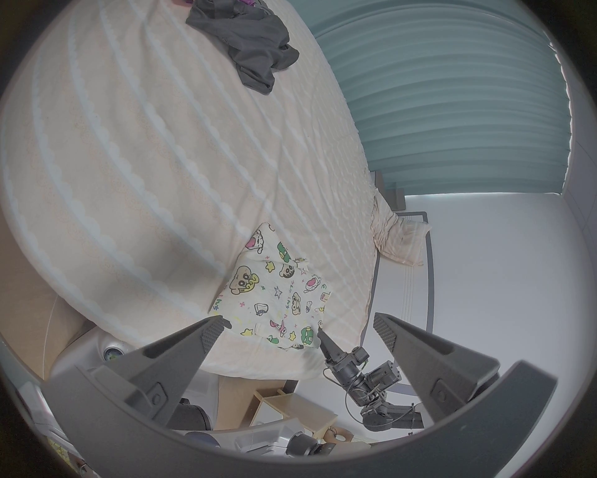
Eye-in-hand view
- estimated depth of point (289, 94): 381 millimetres
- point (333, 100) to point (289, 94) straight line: 466 millimetres
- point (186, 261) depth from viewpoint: 198 millimetres
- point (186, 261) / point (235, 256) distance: 84 millimetres
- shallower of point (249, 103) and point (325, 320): point (249, 103)
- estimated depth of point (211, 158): 226 millimetres
